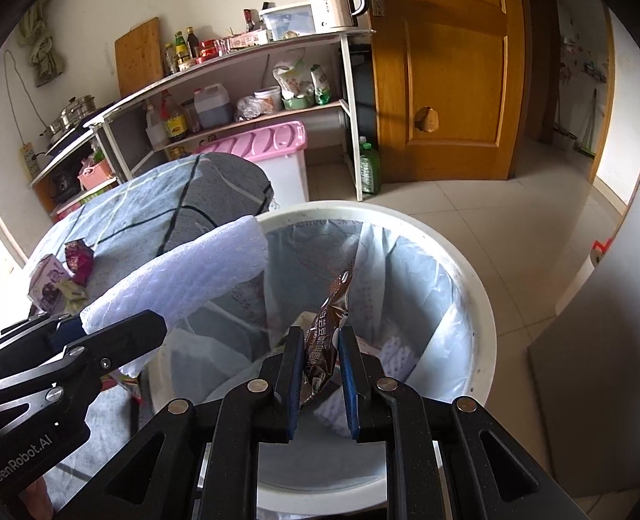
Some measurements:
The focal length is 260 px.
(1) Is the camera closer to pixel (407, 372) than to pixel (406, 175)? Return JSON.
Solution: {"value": true}
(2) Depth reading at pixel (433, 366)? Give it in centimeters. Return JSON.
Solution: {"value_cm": 18.0}
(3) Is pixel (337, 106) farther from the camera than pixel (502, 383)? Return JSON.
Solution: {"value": true}
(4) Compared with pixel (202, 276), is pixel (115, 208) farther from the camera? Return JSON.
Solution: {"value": true}
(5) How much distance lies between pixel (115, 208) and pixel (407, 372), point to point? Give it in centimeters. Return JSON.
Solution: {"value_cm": 50.8}
